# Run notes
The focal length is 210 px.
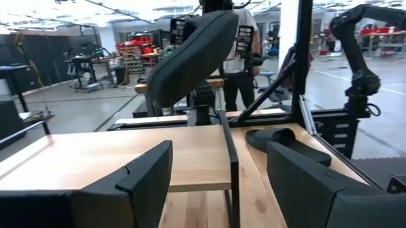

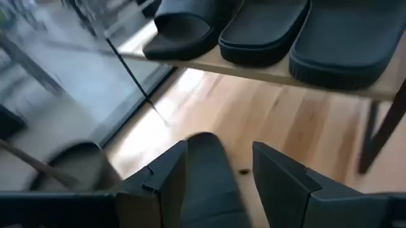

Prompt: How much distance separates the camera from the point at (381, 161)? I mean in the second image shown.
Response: around 0.27 m

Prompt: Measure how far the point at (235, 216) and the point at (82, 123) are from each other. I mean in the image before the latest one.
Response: around 3.64 m

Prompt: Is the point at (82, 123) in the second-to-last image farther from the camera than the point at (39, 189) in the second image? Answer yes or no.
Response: yes

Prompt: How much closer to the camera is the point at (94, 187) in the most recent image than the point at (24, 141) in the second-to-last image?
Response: 2.52 m

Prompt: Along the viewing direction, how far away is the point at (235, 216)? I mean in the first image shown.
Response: around 0.29 m

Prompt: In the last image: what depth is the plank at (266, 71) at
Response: around 0.23 m

